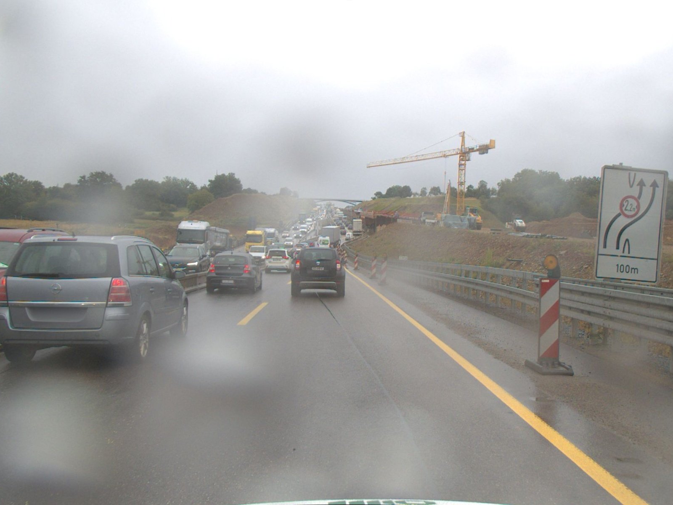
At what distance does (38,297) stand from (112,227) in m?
1.11

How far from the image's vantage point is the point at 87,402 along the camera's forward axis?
7.63 meters

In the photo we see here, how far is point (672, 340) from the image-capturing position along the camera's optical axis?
30.2 feet

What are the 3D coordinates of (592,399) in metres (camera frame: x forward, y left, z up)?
(8.81, -3.34, -1.82)

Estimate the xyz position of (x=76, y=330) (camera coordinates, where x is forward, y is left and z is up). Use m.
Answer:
(7.71, 2.93, -0.83)

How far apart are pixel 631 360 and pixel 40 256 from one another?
8.45 metres

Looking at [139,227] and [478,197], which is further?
[478,197]

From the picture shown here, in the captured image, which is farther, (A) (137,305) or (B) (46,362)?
(A) (137,305)

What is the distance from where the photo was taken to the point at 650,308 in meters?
9.97

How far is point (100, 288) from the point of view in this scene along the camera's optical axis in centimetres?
783

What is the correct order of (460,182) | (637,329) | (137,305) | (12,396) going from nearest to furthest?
(12,396) < (137,305) < (460,182) < (637,329)

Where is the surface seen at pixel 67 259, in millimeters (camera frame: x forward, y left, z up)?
(7684, 3024, -68)

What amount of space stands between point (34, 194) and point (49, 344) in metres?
1.62

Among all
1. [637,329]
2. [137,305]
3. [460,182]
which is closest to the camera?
[137,305]

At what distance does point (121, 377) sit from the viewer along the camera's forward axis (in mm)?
7972

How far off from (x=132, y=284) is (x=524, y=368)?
5.16m

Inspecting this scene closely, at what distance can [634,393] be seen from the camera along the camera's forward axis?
869cm

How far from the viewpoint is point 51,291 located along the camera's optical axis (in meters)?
7.69

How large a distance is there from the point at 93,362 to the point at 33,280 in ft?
3.62

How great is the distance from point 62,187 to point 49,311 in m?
1.34

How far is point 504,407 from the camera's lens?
904 cm

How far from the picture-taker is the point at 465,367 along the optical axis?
9248mm
